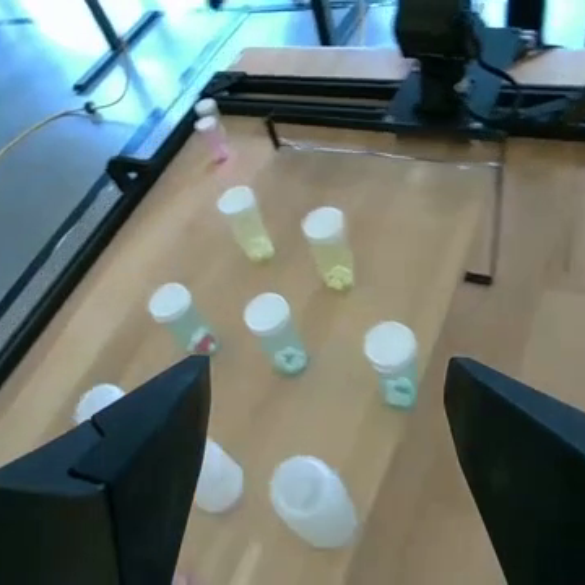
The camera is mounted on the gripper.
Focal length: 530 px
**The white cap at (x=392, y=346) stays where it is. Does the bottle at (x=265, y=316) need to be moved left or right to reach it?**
right

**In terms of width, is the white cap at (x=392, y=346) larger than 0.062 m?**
No.

